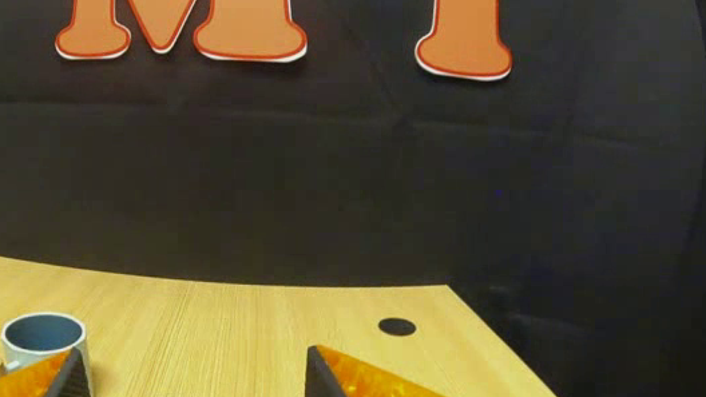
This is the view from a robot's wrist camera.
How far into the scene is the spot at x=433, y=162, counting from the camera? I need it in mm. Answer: 609 mm, roughly.
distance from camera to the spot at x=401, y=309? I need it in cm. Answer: It's about 59.9 cm away.
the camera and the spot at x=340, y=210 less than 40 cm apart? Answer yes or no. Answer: No.
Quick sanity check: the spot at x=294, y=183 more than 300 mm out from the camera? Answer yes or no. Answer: Yes.
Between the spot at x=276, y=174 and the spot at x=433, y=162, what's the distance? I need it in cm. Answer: The distance is about 22.7 cm.
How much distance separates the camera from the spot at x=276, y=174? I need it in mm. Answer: The camera is 587 mm from the spot at x=276, y=174.
